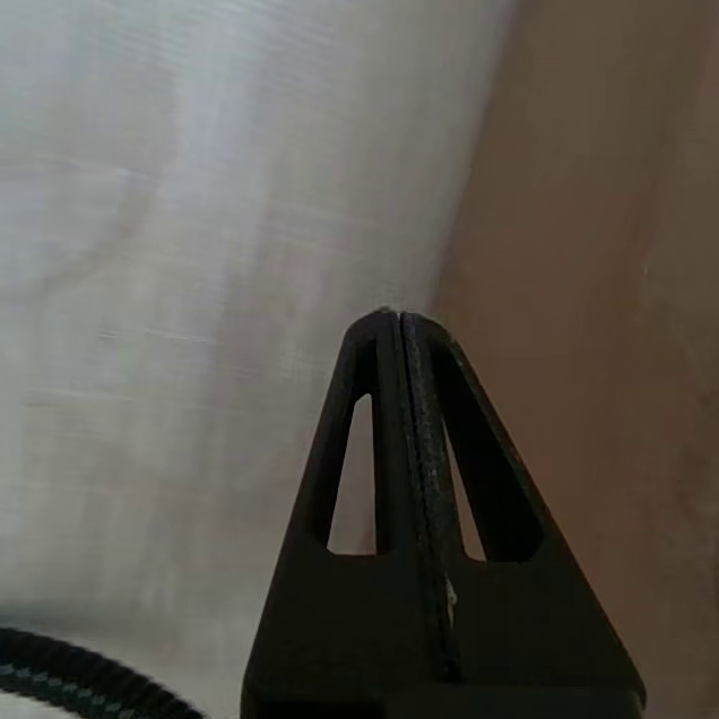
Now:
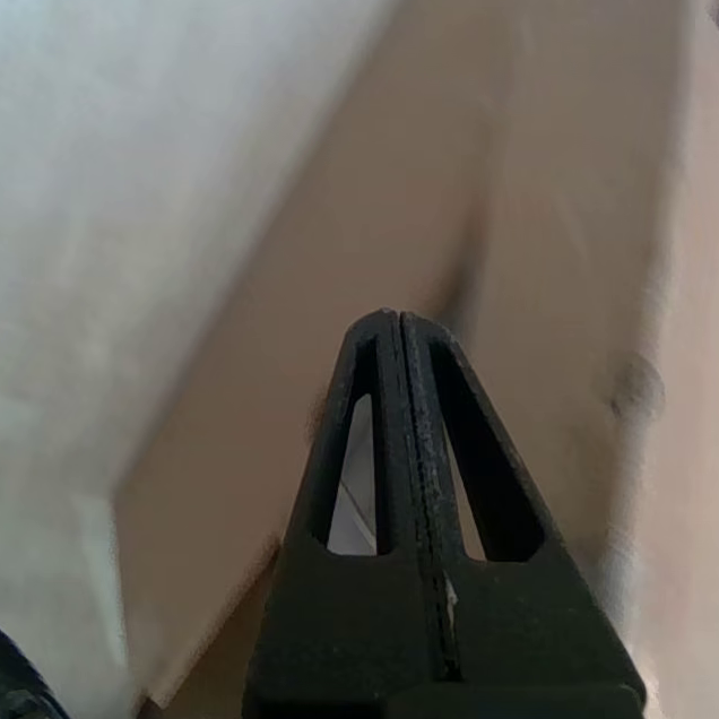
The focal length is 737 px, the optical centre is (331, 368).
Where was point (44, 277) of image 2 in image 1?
[211, 266]
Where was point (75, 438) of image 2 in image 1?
[267, 466]
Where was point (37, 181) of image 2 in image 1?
[190, 137]
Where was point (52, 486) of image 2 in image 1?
[246, 527]
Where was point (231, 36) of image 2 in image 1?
out of view
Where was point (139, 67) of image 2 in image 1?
out of view
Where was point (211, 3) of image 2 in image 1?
out of view
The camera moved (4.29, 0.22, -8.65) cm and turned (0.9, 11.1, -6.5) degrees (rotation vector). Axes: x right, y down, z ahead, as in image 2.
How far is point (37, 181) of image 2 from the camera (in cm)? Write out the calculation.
In image 1: (190, 137)
Lens distortion: small
Without the rotation = (190, 137) rotated by (-0.9, -11.1, 6.5) degrees = (64, 114)
Shift in y = 114 - 181 = -67 px
Pixels from centre = 114 - 368 = -254 px
Depth = (focal length * move down - pixels from centre * move ahead) / shift = (737 * 0.22 - (-254) * (-8.65)) / (-67) = (162.14 - 2197.1) / (-67) = -2034.96 / (-67) = 30.4 cm
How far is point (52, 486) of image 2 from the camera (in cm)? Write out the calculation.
In image 1: (246, 527)
Lens distortion: small
Without the rotation = (246, 527) rotated by (-0.9, -11.1, 6.5) degrees = (76, 527)
Shift in y = 527 - 486 = 41 px
Pixels from centre = 527 - 368 = 159 px
Depth = (focal length * move down - pixels from centre * move ahead) / shift = (737 * 0.22 - 159 * (-8.65)) / 41 = (162.14 - (-1375.35)) / 41 = 1537.49 / 41 = 37.5 cm
